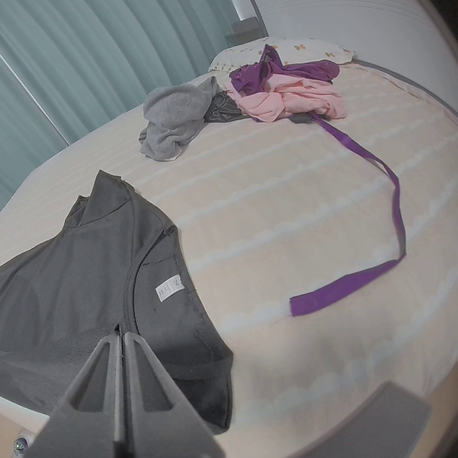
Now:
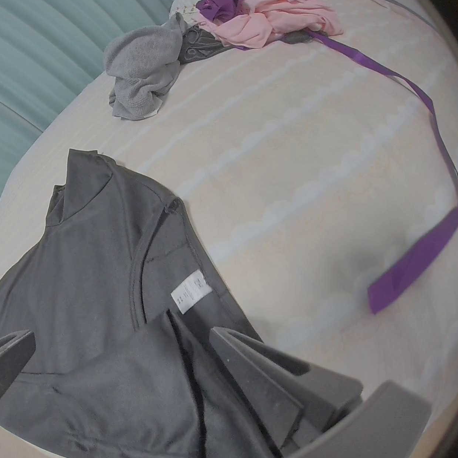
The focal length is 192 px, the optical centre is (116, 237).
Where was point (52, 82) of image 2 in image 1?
[91, 102]
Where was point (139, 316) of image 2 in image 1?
[129, 301]
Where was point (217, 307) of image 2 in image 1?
[185, 299]
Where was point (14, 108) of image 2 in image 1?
[50, 115]
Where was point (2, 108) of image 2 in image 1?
[39, 111]
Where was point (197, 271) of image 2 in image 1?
[177, 275]
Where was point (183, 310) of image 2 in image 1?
[161, 299]
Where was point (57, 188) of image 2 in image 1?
[80, 198]
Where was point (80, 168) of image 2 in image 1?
[104, 187]
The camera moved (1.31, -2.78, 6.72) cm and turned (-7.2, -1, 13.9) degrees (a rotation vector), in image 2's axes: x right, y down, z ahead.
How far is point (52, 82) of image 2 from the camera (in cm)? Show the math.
Match in image 1: (91, 102)
Lens distortion: too large to triangulate
Depth by eye ~ 114.8 cm
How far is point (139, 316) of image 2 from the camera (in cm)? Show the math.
Match in image 1: (129, 301)
Lens distortion: small
Corrected for the turn = (129, 301) rotated by (7.2, 1, -13.9) degrees = (144, 270)
Disparity in y = 270 - 316 = -46 px
Pixels from centre = 270 - 237 = 33 px
Depth = (focal length * move down - pixels from centre * move ahead) / disparity = (192 * (-2.78) - 33 * 6.72) / (-46) = (-533.76 - 221.76) / (-46) = -755.52 / (-46) = 16.4 cm
